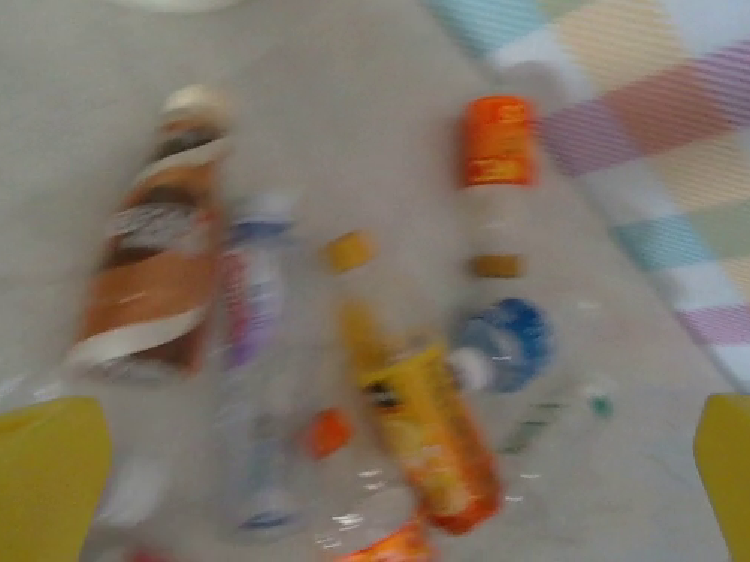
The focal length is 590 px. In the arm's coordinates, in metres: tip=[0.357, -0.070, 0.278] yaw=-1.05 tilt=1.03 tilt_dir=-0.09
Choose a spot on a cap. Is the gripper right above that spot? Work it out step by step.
Cap: at (350, 251)
Spot straight below the gripper: (15, 411)
Gap right in the picture ~ 0.157 m
Gap up in the picture ~ 0.093 m
Picture right, in the arm's axes = (cos(yaw), sin(yaw)) = (cos(-1.05), sin(-1.05)) = (0.498, -0.867)
Picture up, in the arm's axes = (-sin(yaw), cos(yaw)) = (0.867, 0.498)
Move = gap right * picture right + gap up * picture up = 0.157 * (0.498, -0.867) + 0.093 * (0.867, 0.498) = (0.159, -0.090) m
Target = tip + move = (0.357, -0.070) + (0.159, -0.090) = (0.516, -0.160) m
Distance to move = sqrt(0.159**2 + (-0.090)**2) = 0.183 m
Lined up (within 0.02 m)? 0.183 >= 0.02, so no
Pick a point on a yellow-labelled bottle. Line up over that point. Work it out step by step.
Yellow-labelled bottle: at (439, 476)
Spot straight below the gripper: (15, 411)
Gap right in the picture ~ 0.228 m
Gap up in the picture ~ -0.041 m
Picture right, in the arm's axes = (cos(yaw), sin(yaw)) = (cos(-1.05), sin(-1.05)) = (0.498, -0.867)
Picture up, in the arm's axes = (-sin(yaw), cos(yaw)) = (0.867, 0.498)
Move = gap right * picture right + gap up * picture up = 0.228 * (0.498, -0.867) + (-0.041) * (0.867, 0.498) = (0.078, -0.218) m
Target = tip + move = (0.357, -0.070) + (0.078, -0.218) = (0.435, -0.288) m
Distance to move = sqrt(0.078**2 + (-0.218)**2) = 0.232 m
Already lined up (within 0.02 m)? 0.232 >= 0.02, so no
